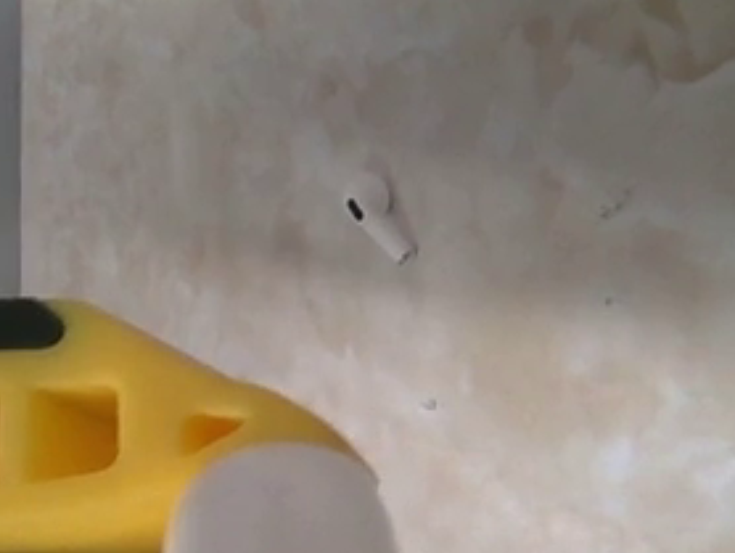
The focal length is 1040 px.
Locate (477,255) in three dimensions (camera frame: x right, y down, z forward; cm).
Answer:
(2.8, -0.5, 27.9)

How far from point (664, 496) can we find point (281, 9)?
0.716ft

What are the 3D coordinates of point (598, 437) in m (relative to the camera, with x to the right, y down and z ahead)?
(0.053, 0.037, 0.242)

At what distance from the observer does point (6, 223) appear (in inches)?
28.23

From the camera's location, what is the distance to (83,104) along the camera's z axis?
0.547 m

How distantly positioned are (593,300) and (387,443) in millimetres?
94

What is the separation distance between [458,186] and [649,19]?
70mm

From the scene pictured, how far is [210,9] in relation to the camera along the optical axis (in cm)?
41.4

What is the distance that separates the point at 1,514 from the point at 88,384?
0.64 inches

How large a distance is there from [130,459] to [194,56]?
1.126 feet

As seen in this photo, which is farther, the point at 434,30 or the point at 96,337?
the point at 434,30

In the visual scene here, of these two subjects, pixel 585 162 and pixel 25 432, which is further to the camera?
pixel 585 162

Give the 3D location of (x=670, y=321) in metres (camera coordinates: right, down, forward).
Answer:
(0.064, 0.010, 0.225)

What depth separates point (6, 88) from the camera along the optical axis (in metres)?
0.705

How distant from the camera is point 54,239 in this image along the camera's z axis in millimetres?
596

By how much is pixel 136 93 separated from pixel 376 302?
0.704 ft

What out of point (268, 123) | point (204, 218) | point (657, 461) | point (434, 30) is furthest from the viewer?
point (204, 218)

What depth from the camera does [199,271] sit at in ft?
1.404

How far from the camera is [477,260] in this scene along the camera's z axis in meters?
0.279

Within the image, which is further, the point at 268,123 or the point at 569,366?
the point at 268,123

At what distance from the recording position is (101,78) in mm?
522

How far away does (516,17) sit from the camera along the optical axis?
0.267 meters

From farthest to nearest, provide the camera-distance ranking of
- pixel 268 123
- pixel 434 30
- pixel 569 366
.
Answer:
pixel 268 123
pixel 434 30
pixel 569 366
